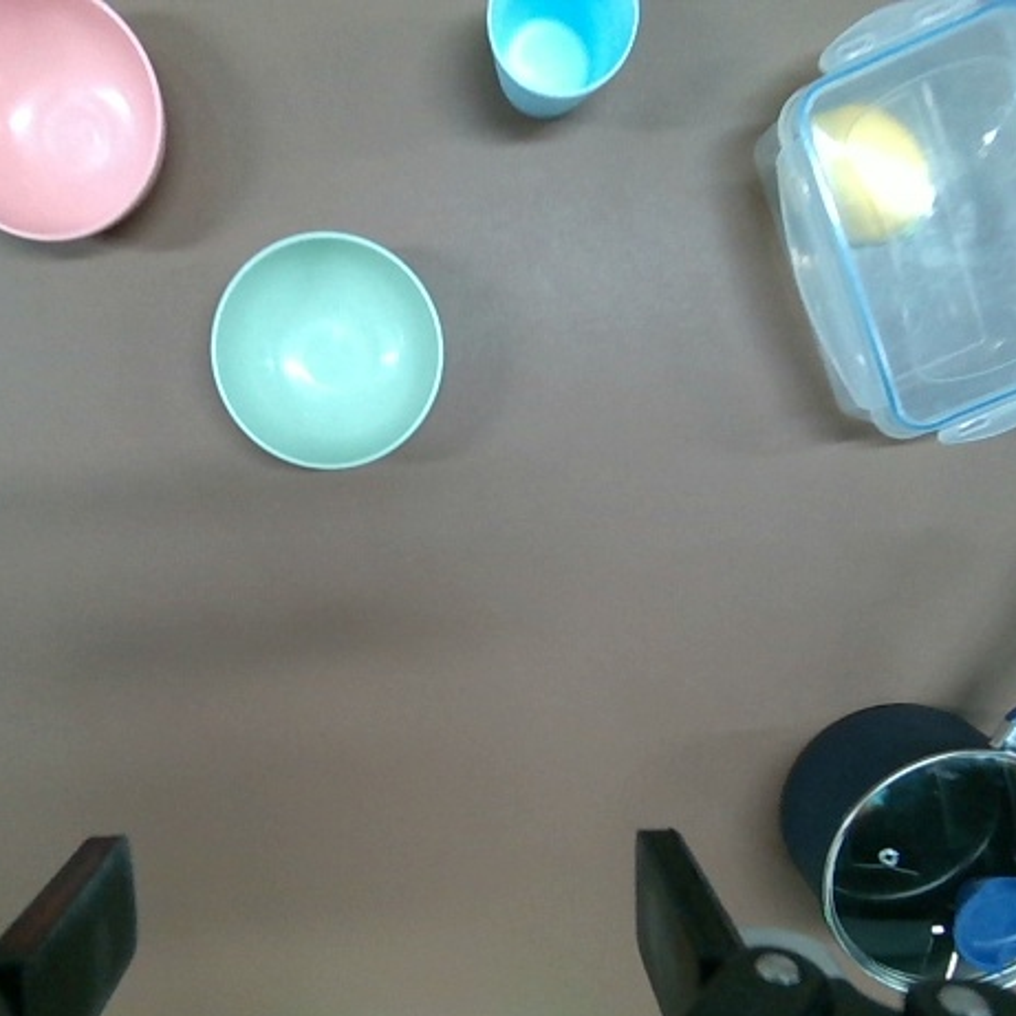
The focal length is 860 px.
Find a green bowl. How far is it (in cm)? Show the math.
Position in the image: (329, 340)
Edge pixels: (327, 232), (327, 468)
Size in pixels = 468 - 232 = 236 px
Actual size ≈ 13.8 cm
Depth = focal length · actual size / size in pixels = 860 · 13.8 / 236 = 50.3 cm
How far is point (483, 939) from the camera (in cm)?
62.3
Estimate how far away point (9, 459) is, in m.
0.556
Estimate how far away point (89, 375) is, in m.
0.544
